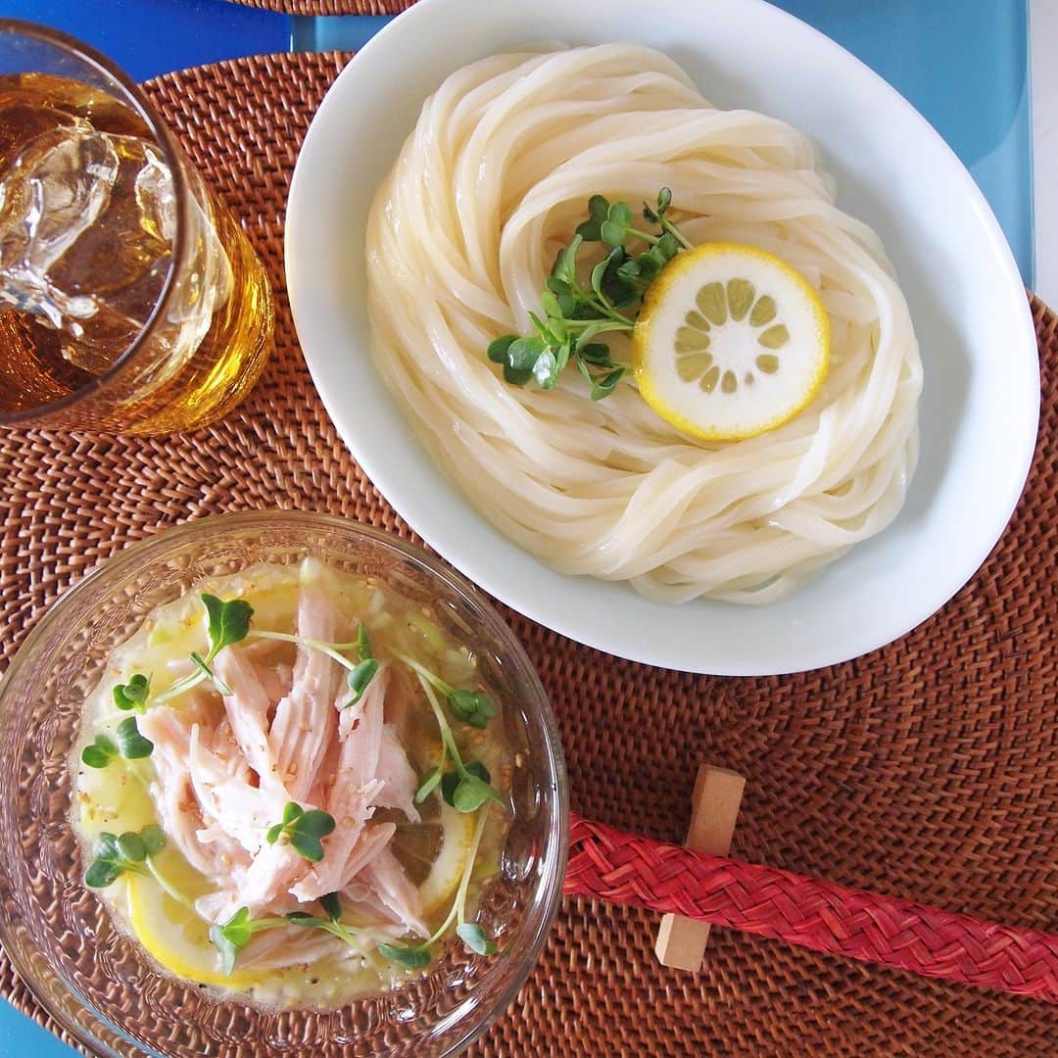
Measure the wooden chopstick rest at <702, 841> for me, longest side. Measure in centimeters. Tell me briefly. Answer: 5.9 centimetres end to end.
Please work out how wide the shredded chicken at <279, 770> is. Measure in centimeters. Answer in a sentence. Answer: That'd be about 6.3 centimetres.
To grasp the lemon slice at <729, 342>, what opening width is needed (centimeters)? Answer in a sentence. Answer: I'd estimate 5.4 centimetres.
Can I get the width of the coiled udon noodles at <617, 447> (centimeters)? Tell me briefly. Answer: Somewhere near 13.5 centimetres.
